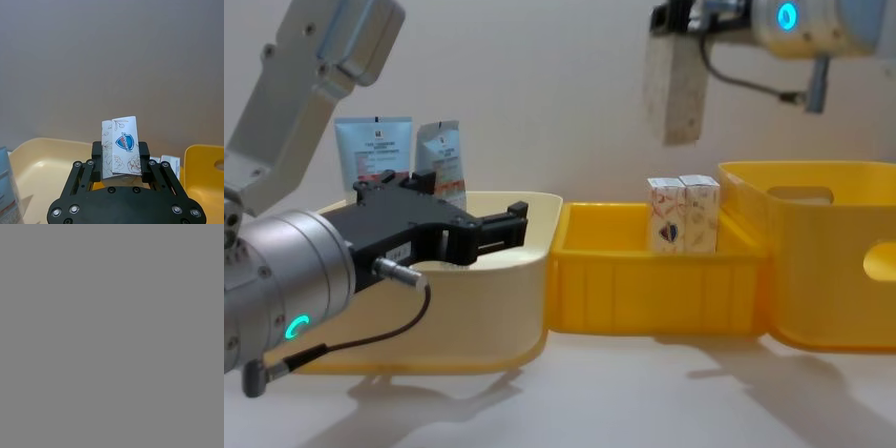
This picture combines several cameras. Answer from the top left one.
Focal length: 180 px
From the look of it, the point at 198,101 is 0.34 m from the camera.
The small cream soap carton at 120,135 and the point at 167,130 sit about 0.25 m from each other.
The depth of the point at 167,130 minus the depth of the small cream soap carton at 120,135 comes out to 0.22 m.
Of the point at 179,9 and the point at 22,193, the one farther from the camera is the point at 22,193.
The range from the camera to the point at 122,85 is 0.37 m.
